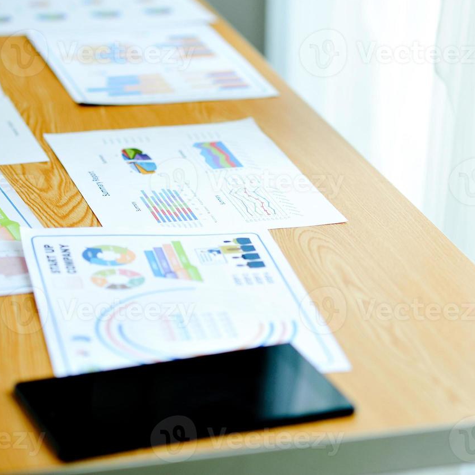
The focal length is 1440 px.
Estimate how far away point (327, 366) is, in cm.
134.2
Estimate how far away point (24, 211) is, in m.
1.610
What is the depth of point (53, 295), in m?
1.417
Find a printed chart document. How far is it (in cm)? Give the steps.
Position in the image: (167, 298)
Endpoints: (36, 288), (316, 310)
Size in pixels = sqrt((316 - 36)^2 + (310 - 288)^2) = 281 px
True size: about 28.0 cm
Distance from the camera = focal length * true size / size in pixels = 1440 * 28.0 / 281 = 143.5 cm
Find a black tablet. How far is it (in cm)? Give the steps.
Position in the image: (179, 402)
Endpoints: (30, 415), (330, 385)
Size in pixels = sqrt((330 - 30)^2 + (415 - 385)^2) = 301 px
True size: about 26.8 cm
Distance from the camera = focal length * true size / size in pixels = 1440 * 26.8 / 301 = 128.2 cm
